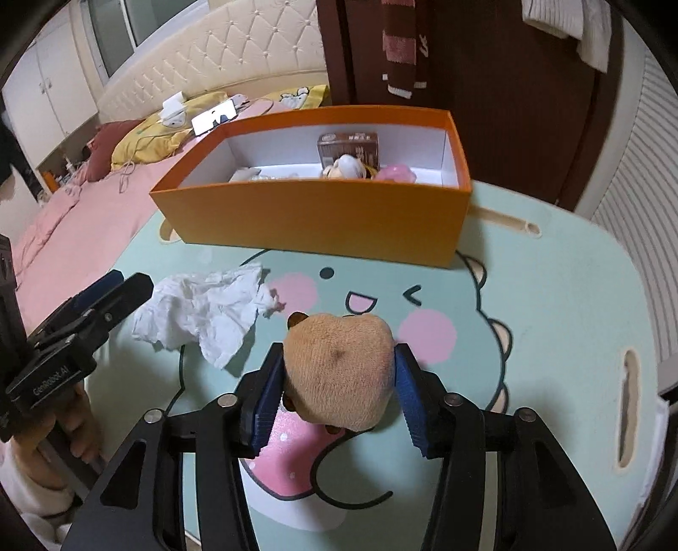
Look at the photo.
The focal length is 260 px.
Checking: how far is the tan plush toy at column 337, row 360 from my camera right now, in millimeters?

99 mm

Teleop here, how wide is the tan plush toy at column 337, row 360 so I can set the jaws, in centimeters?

4.4 cm

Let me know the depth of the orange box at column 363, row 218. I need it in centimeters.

15.7 cm

